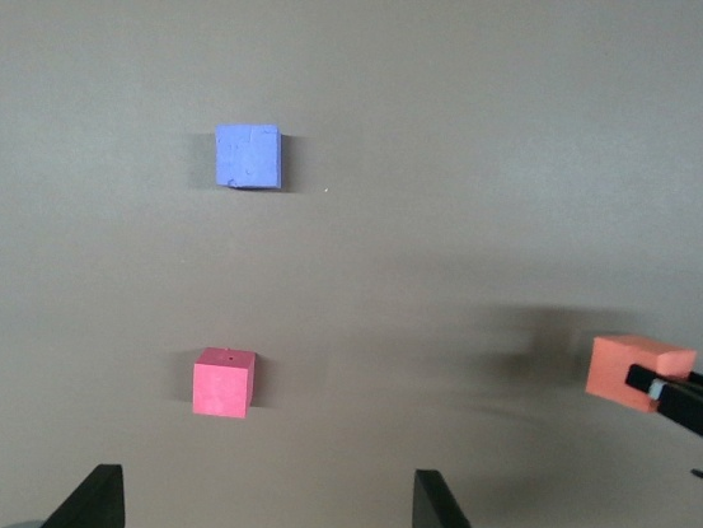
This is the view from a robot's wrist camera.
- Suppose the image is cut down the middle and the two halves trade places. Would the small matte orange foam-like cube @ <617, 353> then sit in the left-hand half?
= yes
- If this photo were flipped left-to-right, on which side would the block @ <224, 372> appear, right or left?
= right
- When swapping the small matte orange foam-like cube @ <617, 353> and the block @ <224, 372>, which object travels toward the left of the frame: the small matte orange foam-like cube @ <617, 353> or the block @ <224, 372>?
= the small matte orange foam-like cube
